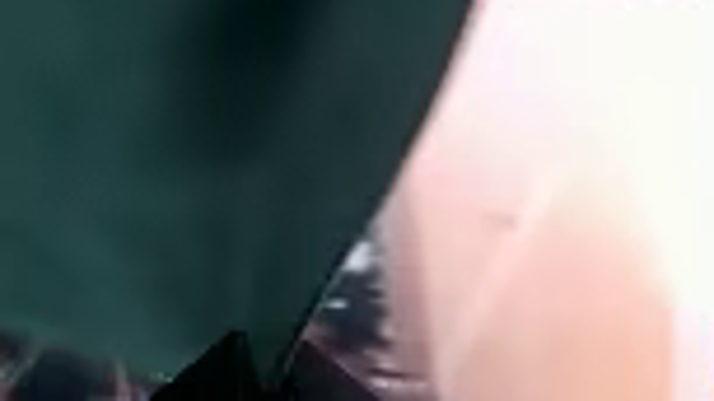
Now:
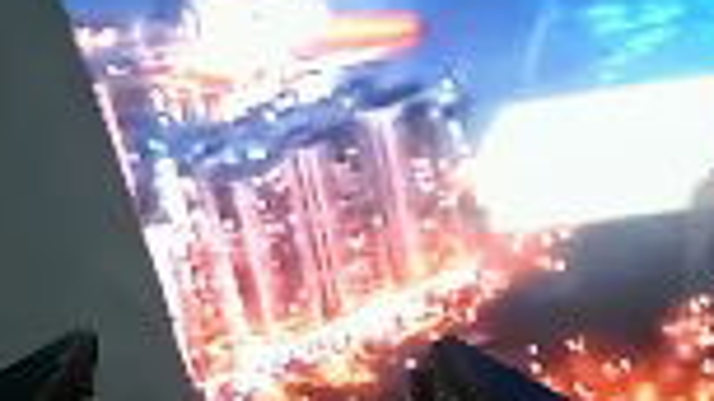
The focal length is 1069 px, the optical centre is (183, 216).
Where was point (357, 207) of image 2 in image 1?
out of view
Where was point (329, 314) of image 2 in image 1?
out of view
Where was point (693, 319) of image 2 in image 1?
out of view
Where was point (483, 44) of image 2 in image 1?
out of view
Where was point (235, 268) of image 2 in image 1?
out of view
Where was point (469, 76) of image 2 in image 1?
out of view
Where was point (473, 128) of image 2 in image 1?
out of view
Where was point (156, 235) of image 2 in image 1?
out of view
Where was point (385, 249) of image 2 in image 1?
out of view
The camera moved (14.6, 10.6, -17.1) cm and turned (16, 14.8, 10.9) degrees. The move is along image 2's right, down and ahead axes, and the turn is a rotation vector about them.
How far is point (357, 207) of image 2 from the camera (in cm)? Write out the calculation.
Match in image 1: out of view, so can't triangulate
Depth by eye ≈ 33.2 cm
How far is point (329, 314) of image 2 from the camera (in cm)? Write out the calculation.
Match in image 1: out of view, so can't triangulate
Depth by eye ≈ 34.8 cm
